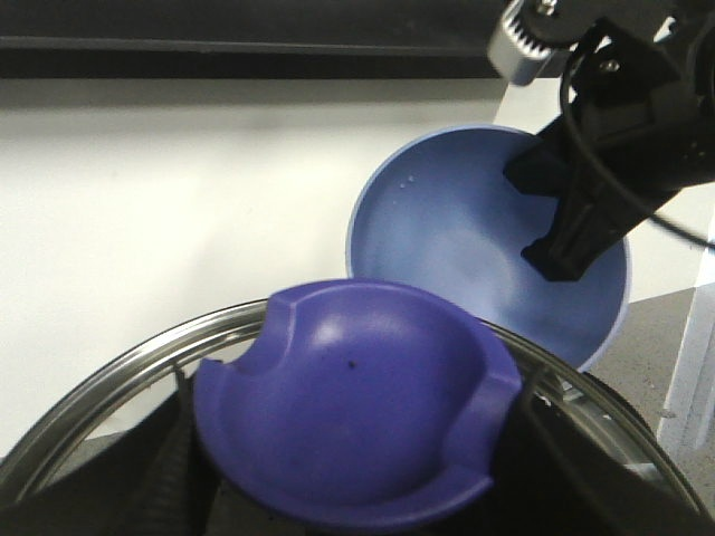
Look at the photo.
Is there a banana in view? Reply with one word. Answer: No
In the actual world, the purple knob near (346, 430) is how far from point (604, 34)? Answer: Approximately 19.3 cm.
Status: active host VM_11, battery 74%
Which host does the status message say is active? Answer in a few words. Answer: VM_11
Estimate the camera's range to the purple knob near (346, 430). Answer: Approximately 10.4 cm.
Estimate depth: point (532, 511). Answer: Approximately 8.9 cm.
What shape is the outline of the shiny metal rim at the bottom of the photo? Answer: It is a curved arc, like part of a circle.
Say how far point (532, 511) is from point (205, 338). Answer: Approximately 12.6 cm.
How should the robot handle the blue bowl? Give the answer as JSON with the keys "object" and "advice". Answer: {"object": "blue bowl", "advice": "Grip it firmly by the edge and move it slowly so it does not slip or knock into anything."}
